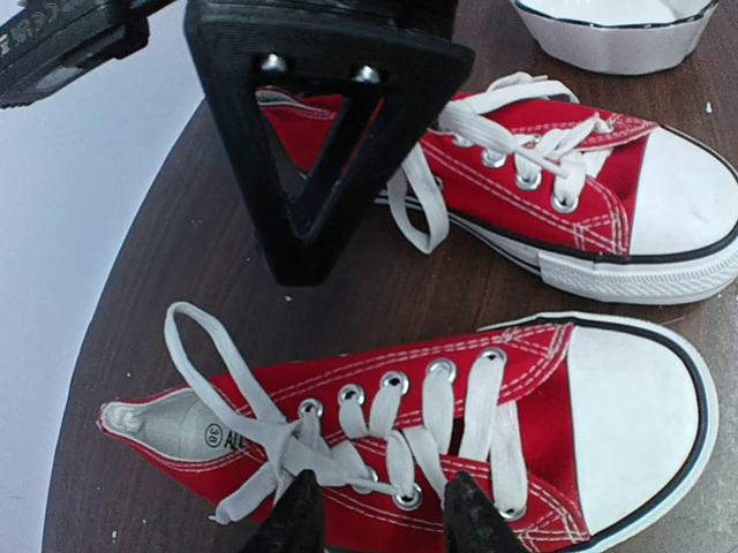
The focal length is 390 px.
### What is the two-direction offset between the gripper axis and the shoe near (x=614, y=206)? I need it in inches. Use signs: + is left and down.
-3.1, -2.6

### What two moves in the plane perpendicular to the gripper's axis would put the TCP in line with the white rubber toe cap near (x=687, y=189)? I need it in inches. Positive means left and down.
-4.2, -3.0

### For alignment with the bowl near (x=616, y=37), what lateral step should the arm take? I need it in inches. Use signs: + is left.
-4.8

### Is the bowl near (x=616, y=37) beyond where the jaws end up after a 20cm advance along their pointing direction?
nope

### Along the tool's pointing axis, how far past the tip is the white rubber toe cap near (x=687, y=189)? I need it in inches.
1.8

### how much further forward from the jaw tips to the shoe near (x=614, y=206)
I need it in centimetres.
5.1

